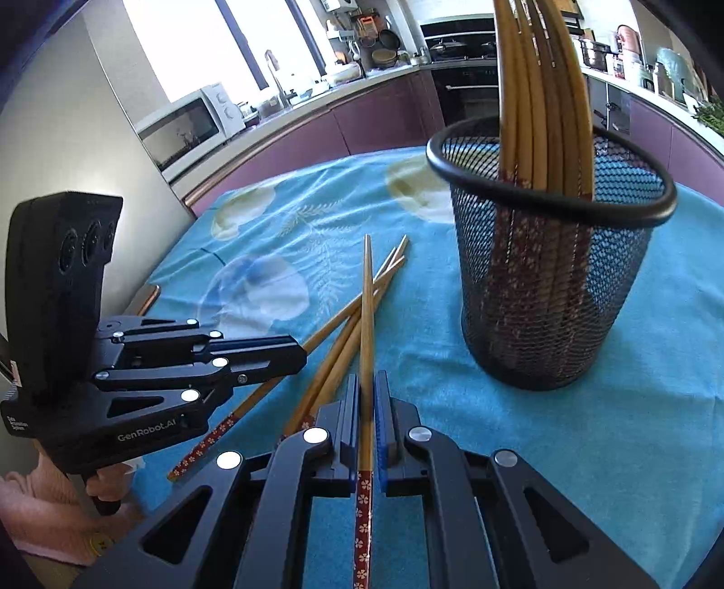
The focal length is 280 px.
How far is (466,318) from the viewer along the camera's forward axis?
5.23 inches

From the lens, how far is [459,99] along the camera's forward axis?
1.612 m

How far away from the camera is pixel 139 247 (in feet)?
1.262

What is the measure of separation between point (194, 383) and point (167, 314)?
0.230m

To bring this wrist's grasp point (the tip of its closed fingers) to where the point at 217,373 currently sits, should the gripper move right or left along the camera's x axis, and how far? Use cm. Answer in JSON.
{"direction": "left", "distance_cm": 6.5}

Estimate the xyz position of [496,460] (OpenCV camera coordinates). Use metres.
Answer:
(0.037, 0.041, 0.063)

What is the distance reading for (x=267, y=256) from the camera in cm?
25.3

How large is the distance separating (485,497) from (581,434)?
0.066m

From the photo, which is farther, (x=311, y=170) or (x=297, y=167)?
(x=297, y=167)

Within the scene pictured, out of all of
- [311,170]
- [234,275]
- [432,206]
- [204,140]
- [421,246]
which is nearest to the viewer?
[421,246]

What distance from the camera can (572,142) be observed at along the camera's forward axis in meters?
0.071

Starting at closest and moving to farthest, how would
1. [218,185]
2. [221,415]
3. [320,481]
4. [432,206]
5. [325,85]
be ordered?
[320,481] → [221,415] → [432,206] → [218,185] → [325,85]

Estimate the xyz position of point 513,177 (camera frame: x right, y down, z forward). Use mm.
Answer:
(60, -54, 90)

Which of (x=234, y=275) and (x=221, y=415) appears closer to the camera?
(x=221, y=415)

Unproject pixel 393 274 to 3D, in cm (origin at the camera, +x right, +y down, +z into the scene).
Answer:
(2.0, -2.6, 18.4)

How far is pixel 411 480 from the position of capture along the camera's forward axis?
0.216 feet

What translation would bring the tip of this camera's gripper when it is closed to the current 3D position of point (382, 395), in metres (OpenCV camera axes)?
(0.006, -0.006, -0.029)

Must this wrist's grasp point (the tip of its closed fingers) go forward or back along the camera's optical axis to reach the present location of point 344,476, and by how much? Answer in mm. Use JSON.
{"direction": "back", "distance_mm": 62}

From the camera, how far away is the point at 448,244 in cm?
18.6

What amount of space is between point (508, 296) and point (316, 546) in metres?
0.136

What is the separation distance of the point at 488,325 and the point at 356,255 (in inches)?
4.95

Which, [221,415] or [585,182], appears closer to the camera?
[585,182]

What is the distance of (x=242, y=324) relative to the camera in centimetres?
20.4

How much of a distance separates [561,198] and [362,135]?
1.342 metres

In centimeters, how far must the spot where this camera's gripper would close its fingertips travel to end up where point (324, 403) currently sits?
2.4

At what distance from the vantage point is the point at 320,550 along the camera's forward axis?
9.0 centimetres

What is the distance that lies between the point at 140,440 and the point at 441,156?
5.40 inches
